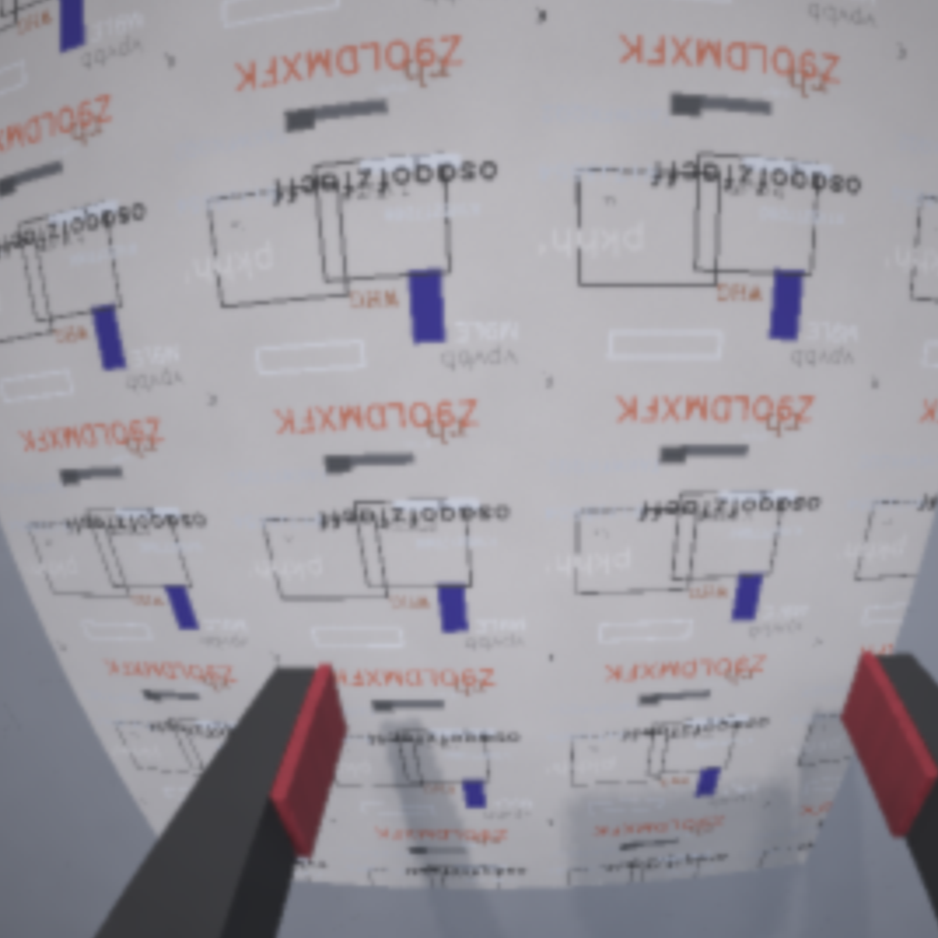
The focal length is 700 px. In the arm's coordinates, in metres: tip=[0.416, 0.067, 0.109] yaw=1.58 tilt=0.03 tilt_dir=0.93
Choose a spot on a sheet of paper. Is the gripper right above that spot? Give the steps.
Sheet of paper: pixel (463, 302)
Going straight down, the gripper lands at: (587, 597)
Gap right in the picture ≈ -0.022 m
Gap up in the picture ≈ 0.059 m
Picture right, in the arm's axes = (cos(yaw), sin(yaw)) = (cos(1.58), sin(1.58)) = (-0.009, 1.000)
Picture up, in the arm's axes = (-sin(yaw), cos(yaw)) = (-1.000, -0.009)
Move = gap right * picture right + gap up * picture up = -0.022 * (-0.009, 1.000) + 0.059 * (-1.000, -0.009) = (-0.059, -0.023) m
Target = tip + move = (0.416, 0.067) + (-0.059, -0.023) = (0.357, 0.044) m
Distance to move = sqrt((-0.059)^2 + (-0.023)^2) = 0.063 m
Lined up (within 0.02 m)? 0.063 >= 0.02, so no
